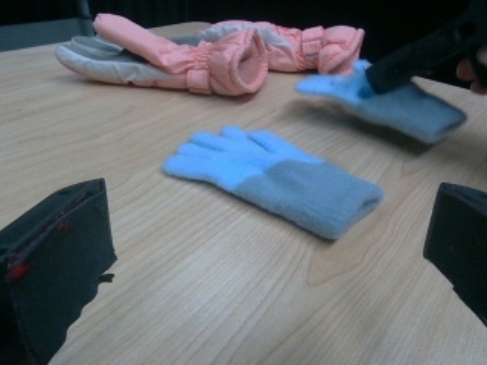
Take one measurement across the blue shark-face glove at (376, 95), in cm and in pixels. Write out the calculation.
True size ≈ 10.3 cm
Edge pixels: (331, 76), (454, 129)
Apparent size = √((454 − 331)² + (129 − 76)²) = 134 px
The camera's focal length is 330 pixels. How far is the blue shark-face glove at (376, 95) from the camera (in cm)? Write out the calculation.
Depth = focal length × true size / apparent size = 330 × 10.3 / 134 = 25.4 cm
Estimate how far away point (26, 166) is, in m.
0.218
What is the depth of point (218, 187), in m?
0.211
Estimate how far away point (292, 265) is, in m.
0.162
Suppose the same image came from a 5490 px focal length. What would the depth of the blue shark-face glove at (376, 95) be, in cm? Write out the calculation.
Depth = focal length × true size / apparent size = 5490 × 10.3 / 134 = 422.0 cm
